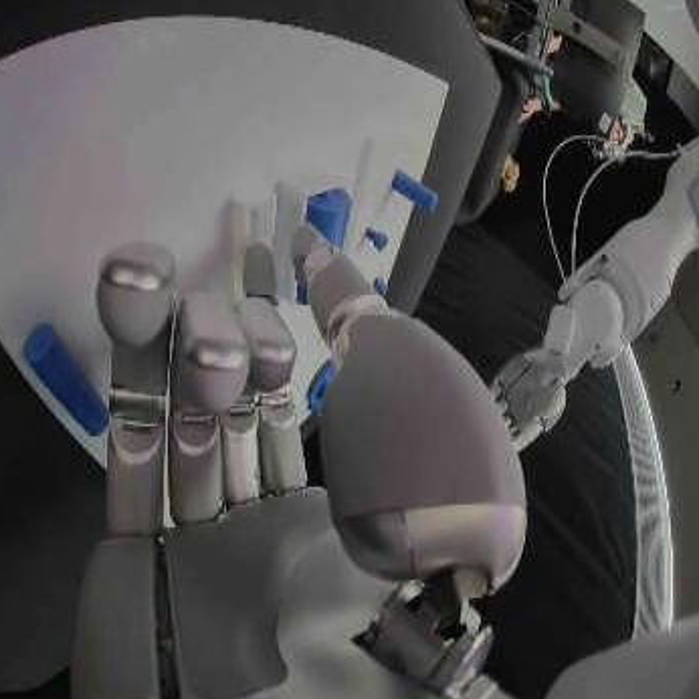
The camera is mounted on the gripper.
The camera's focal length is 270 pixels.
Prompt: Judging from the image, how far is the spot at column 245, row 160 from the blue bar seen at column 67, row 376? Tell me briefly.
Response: roughly 110 millimetres

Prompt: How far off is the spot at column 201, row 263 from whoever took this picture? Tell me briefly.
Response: Roughly 118 millimetres.

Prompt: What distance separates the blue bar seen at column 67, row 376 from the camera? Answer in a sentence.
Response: It's about 67 millimetres away.

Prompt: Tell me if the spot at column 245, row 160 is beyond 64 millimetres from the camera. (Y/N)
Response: Y

